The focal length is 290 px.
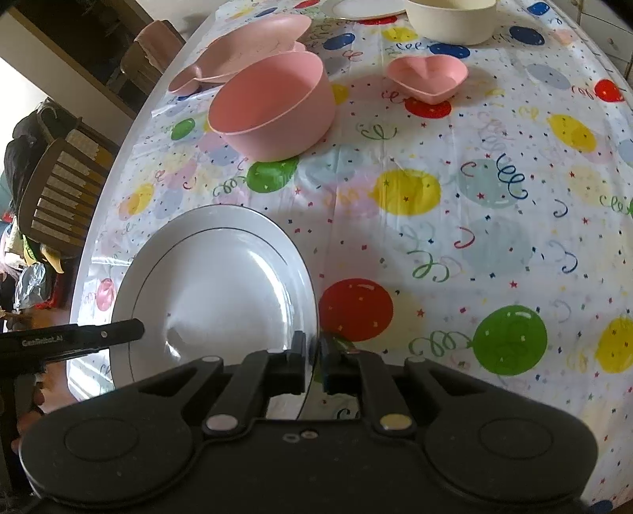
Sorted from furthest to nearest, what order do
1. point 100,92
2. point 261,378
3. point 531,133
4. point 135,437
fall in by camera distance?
point 100,92 > point 531,133 > point 261,378 > point 135,437

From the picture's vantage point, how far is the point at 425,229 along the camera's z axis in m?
0.187

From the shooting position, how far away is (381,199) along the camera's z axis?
0.672ft

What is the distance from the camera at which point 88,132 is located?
53.26 inches

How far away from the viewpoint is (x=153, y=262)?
8.03 inches

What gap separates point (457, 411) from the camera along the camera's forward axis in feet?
0.184

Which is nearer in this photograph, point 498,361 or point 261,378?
point 261,378

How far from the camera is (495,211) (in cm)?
17.3

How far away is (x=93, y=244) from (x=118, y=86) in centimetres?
327.3

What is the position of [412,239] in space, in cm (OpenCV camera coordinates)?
(6.8, -2.0, 18.8)

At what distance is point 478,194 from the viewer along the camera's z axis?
0.592 feet

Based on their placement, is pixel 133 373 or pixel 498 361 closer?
pixel 498 361

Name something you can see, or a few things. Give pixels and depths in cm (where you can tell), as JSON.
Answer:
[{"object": "small white plate", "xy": [364, 8]}, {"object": "pink bowl", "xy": [273, 106], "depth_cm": 26.5}, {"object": "balloon-print table", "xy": [474, 237], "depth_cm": 17.3}, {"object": "pink divided plate", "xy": [245, 51], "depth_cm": 35.5}, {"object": "cream bowl", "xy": [451, 19]}, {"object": "large plate", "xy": [217, 285], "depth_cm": 19.5}]

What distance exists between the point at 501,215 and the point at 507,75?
0.170 metres

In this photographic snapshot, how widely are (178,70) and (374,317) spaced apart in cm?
57.6

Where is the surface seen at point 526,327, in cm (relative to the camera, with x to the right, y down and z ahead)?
(13.4, 3.6, 14.5)

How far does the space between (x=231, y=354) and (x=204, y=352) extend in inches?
0.88

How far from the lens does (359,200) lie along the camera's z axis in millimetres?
210
